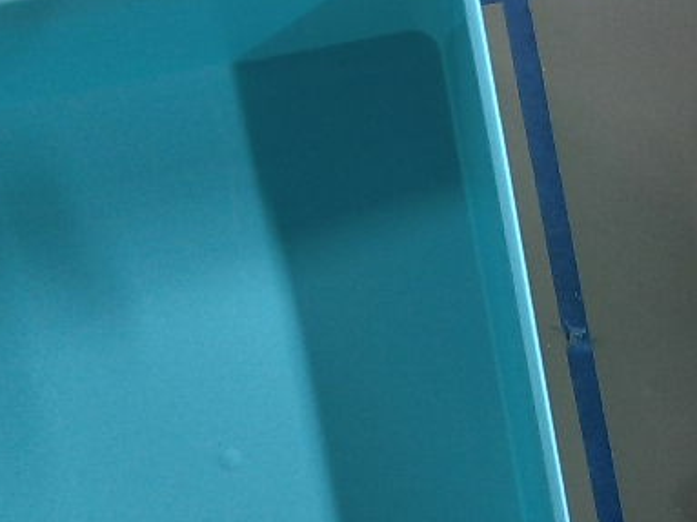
1. What is the distance between the camera and the spot at 643,324? I need it in cm. Answer in JSON.
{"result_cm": 31.8}
2. Is the separation between the spot at 171,257 and the camera under 17 centimetres? Answer in JSON.
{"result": false}
3. Along the viewing direction, how far away is the spot at 272,160? I need it in cm. Answer in JSON.
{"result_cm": 33.1}
